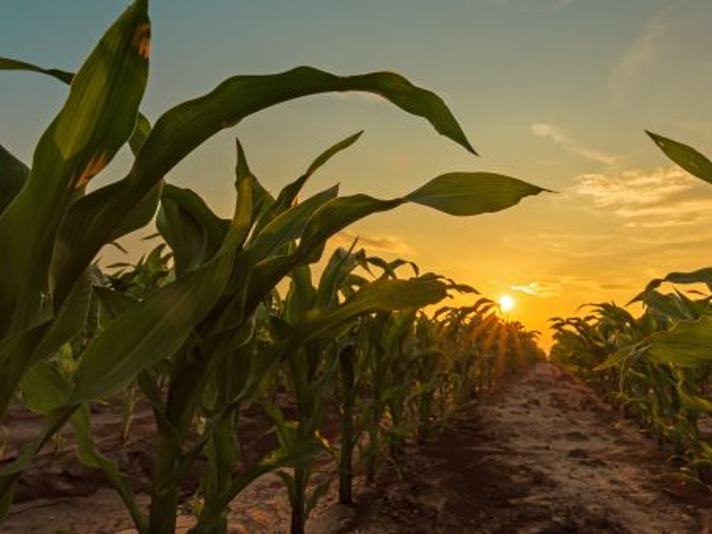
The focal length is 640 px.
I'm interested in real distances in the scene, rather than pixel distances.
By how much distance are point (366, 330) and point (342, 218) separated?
1797 mm

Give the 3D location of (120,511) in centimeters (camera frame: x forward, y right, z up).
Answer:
(257, -94, -97)

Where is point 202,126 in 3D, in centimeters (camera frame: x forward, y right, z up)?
(81, -19, 18)

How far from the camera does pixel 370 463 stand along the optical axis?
3200 mm

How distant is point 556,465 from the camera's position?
4.04 metres

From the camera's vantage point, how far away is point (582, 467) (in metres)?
4.01

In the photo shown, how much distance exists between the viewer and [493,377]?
1095 centimetres

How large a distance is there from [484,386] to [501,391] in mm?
807

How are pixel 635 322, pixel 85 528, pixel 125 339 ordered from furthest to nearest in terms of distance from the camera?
pixel 635 322
pixel 85 528
pixel 125 339

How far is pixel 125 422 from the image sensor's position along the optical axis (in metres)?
3.85

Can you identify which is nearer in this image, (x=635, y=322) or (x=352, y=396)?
(x=352, y=396)

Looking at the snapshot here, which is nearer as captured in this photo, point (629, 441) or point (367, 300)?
point (367, 300)

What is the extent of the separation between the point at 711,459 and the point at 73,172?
2.73m

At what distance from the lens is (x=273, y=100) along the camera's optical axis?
82cm

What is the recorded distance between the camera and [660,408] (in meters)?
4.62

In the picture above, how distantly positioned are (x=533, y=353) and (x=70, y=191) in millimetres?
24049

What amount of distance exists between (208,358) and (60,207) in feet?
1.37

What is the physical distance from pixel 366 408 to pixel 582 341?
26.2ft

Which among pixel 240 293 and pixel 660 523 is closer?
pixel 240 293

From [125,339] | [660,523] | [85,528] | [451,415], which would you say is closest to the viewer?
[125,339]

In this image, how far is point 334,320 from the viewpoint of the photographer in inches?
50.3

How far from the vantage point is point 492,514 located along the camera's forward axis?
9.22 feet

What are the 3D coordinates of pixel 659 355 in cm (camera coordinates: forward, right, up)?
(134, 64, -19)
